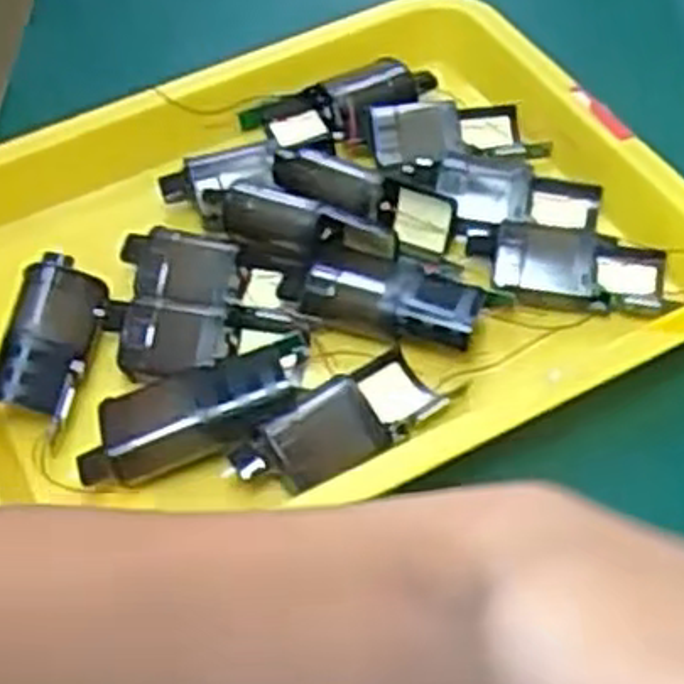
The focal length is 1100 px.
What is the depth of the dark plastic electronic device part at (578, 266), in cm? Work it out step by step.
Edge pixels: (466, 251), (664, 280)
Physical span ≈ 8.8 cm
Span in the image = √((664 - 466)² + (280 - 251)²) = 200 px
Distance from the camera = focal length · physical span / span in the image = 1100 · 8.8 / 200 = 48.4 cm
